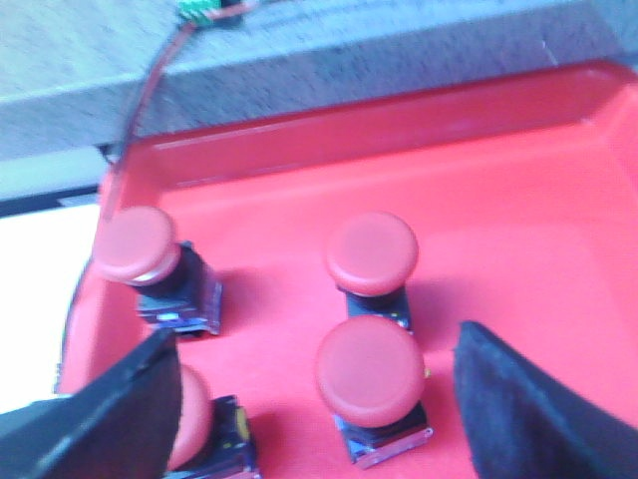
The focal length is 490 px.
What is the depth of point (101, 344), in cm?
24.9
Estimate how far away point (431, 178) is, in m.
0.307
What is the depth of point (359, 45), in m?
0.246
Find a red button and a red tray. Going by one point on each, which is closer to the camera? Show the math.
Red button: pixel (371, 366), depth ≈ 16.9 cm
Red tray: pixel (510, 174), depth ≈ 30.0 cm
Compare the depths: 16.9 < 30.0
Answer: red button
